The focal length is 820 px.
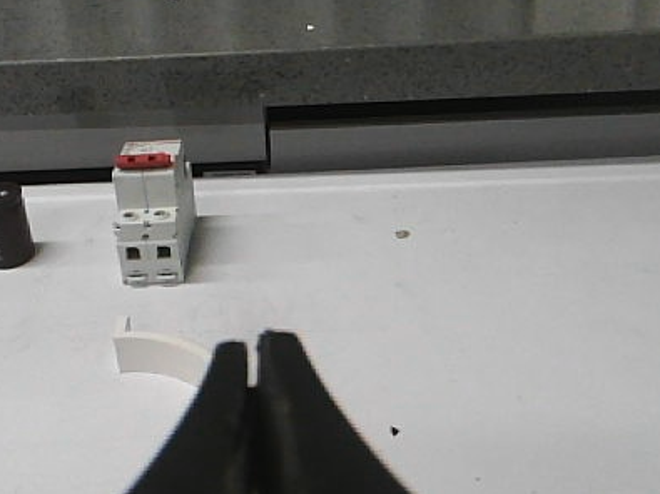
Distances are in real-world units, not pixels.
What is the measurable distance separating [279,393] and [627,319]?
38.0 centimetres

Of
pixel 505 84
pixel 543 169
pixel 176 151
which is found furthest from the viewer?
pixel 543 169

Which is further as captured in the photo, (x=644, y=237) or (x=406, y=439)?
(x=644, y=237)

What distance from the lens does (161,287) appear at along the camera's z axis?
0.471 m

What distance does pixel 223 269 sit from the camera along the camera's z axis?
1.593 ft

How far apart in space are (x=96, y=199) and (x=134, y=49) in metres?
0.108

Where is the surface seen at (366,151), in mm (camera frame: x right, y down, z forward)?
(26, -68, 583)

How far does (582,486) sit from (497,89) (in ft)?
0.921

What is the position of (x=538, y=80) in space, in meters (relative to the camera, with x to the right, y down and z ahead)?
(0.136, -0.109, 0.547)

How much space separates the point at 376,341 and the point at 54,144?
0.284m

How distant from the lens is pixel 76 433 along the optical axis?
1.227 ft

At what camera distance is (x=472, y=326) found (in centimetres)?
43.9

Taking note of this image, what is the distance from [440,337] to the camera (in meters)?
0.431

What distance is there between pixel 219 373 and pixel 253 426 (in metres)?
0.013

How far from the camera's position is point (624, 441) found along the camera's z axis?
37.0cm

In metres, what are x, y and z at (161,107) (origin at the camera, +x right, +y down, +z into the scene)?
(-0.113, -0.093, 0.540)

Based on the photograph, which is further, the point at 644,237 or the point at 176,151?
the point at 644,237

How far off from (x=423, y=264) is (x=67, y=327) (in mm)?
204

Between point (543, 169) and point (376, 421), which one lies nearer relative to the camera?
point (376, 421)

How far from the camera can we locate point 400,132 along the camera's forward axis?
57.8 centimetres

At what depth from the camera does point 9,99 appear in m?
0.527

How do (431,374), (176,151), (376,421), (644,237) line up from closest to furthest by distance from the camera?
(376,421) < (431,374) < (176,151) < (644,237)

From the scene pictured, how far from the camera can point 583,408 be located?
388mm
